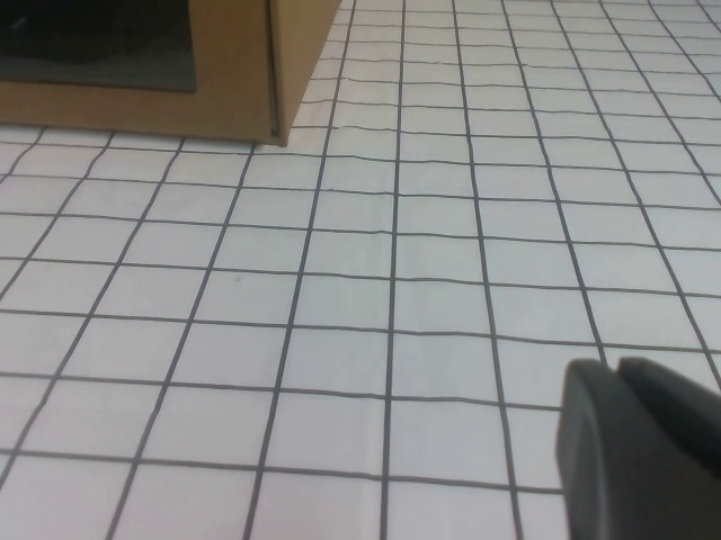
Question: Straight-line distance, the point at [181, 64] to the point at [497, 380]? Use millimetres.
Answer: The distance from the point at [181, 64] to the point at [497, 380] is 269 mm.

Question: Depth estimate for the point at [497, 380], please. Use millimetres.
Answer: From the viewpoint of this photo, the point at [497, 380] is 295 mm away.

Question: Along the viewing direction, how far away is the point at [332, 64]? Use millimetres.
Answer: Seen from the camera, the point at [332, 64] lies at a depth of 549 mm.

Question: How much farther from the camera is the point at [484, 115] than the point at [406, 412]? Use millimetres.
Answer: Relative to the point at [406, 412], the point at [484, 115] is further back by 203 mm.

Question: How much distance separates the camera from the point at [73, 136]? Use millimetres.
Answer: The point at [73, 136] appears at a camera distance of 456 mm.

